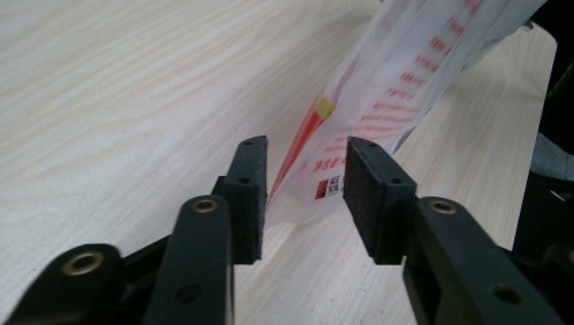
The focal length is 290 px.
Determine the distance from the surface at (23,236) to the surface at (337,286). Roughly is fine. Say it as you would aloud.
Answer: sixteen centimetres
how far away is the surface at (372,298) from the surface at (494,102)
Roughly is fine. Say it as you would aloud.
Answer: twenty-five centimetres
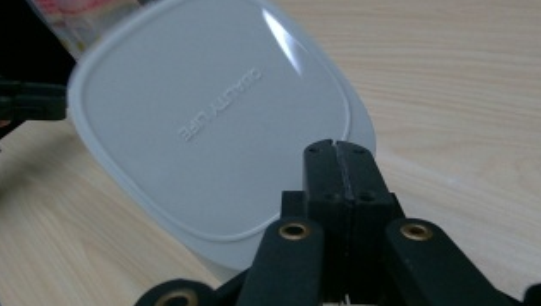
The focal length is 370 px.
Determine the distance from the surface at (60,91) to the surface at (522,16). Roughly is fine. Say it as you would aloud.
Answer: forty-six centimetres
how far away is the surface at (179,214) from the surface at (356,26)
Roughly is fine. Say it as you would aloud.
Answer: thirty-four centimetres
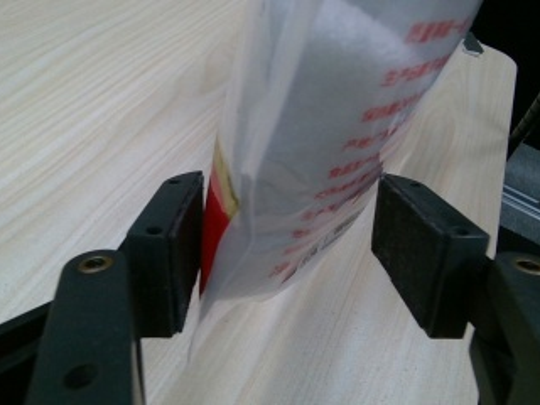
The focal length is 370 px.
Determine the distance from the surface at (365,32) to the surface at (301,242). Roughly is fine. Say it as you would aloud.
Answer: seven centimetres
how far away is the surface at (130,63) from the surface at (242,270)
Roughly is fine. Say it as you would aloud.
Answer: twenty-six centimetres
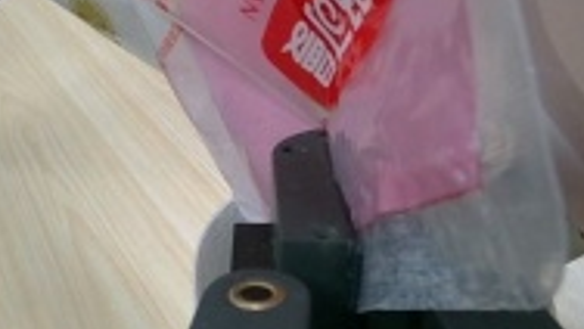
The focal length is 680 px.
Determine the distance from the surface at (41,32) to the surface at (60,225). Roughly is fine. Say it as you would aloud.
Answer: twenty-one centimetres
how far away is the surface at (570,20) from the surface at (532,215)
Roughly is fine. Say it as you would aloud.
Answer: four centimetres
